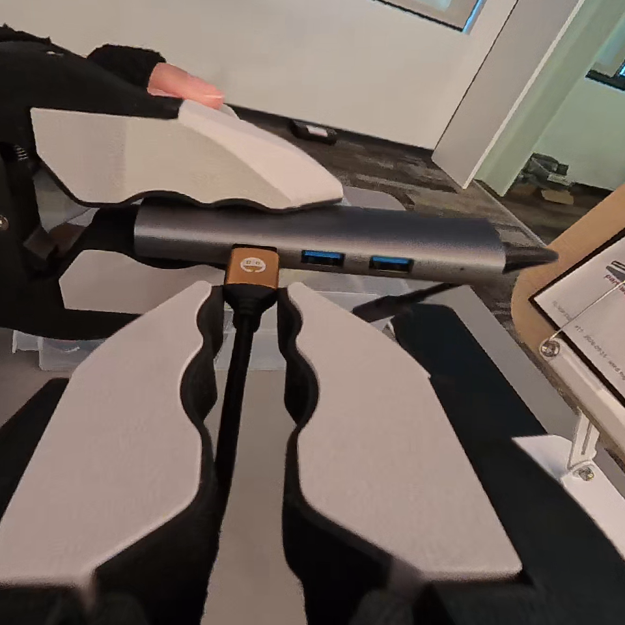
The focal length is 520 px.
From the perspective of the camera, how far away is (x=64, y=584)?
0.195 feet

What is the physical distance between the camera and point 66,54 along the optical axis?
133 millimetres

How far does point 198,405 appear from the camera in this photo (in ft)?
0.326

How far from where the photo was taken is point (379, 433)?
0.279 feet

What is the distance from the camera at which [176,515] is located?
0.225 ft

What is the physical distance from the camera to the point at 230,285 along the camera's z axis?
13.8 cm

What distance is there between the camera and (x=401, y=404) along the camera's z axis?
0.092 metres

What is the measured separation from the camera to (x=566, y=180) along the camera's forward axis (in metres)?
3.941
